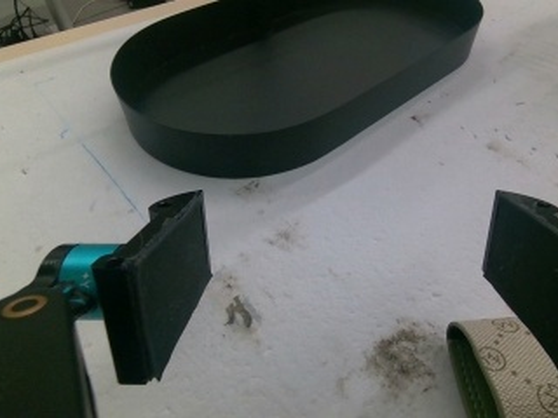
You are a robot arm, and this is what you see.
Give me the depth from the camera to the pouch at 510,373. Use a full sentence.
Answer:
In this image, the depth of the pouch at 510,373 is roughly 111 mm.
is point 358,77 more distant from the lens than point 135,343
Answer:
Yes.
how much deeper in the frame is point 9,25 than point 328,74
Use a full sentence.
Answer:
Taking point 328,74 as the reference, point 9,25 is farther away by 1237 mm.
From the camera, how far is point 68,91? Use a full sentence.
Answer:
From where the picture was taken, point 68,91 is about 271 mm away.
